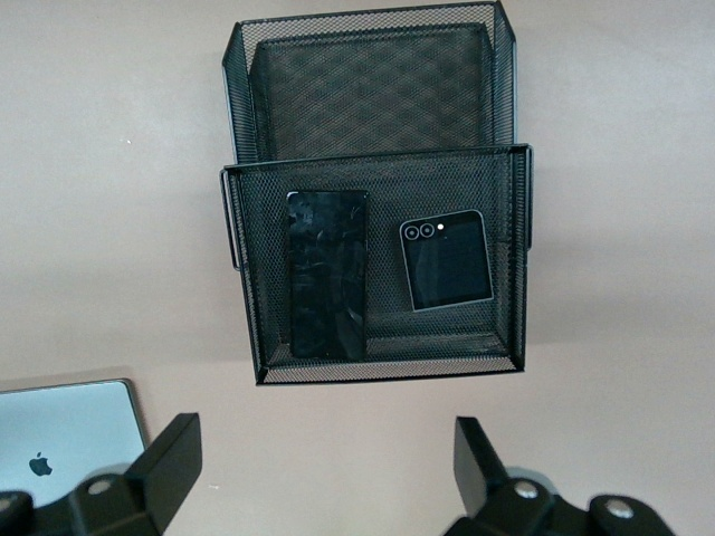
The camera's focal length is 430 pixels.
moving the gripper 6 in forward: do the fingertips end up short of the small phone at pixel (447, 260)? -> Yes.
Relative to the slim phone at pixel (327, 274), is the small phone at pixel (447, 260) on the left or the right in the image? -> Right.
